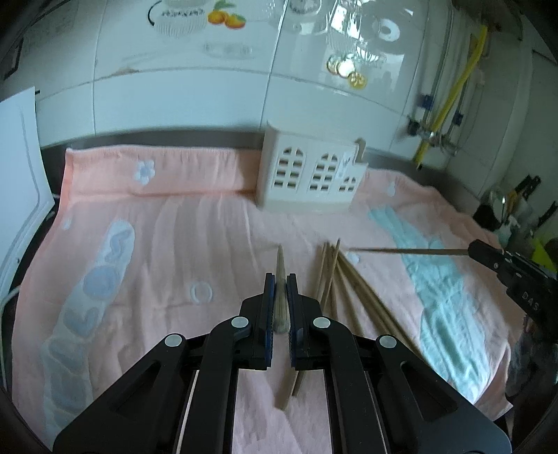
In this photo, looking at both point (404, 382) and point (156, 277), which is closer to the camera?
point (404, 382)

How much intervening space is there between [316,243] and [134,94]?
40.5 centimetres

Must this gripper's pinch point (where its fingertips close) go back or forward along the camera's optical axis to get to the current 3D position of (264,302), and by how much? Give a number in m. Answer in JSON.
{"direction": "back", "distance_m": 0.041}

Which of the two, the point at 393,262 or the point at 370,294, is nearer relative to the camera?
the point at 370,294

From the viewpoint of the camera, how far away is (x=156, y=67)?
0.237m

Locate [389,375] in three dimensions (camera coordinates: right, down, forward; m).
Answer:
(0.031, 0.042, 0.044)

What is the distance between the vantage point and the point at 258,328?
73mm

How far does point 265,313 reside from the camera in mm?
81

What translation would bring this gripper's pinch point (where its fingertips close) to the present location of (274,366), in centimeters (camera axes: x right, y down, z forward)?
(-0.6, 10.1, 4.6)

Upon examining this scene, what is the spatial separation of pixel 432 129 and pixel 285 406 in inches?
26.28

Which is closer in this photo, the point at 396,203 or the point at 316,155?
the point at 316,155

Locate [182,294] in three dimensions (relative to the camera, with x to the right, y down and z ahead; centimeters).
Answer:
(-11.0, 7.7, 21.4)

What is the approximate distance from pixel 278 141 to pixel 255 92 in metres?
0.122

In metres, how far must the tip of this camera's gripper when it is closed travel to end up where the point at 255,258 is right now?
0.155

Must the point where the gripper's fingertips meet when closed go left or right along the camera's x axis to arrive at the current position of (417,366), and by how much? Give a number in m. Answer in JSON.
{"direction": "right", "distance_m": 0.041}

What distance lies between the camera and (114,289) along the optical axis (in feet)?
0.624

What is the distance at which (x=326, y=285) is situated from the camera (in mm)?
266

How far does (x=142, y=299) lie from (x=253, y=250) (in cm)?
15.9

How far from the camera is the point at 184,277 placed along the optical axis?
23.2cm

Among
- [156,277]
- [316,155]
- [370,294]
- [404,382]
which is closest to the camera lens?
[404,382]

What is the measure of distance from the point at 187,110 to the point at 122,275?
281 millimetres

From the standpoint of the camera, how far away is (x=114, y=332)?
0.153 m

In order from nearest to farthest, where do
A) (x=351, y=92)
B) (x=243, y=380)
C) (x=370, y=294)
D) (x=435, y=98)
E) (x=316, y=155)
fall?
1. (x=243, y=380)
2. (x=370, y=294)
3. (x=316, y=155)
4. (x=351, y=92)
5. (x=435, y=98)

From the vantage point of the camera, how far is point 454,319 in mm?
246

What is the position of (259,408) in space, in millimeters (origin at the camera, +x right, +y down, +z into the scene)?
(-19, 162, 139)

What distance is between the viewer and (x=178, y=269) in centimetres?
23.9

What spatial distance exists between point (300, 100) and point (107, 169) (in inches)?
14.65
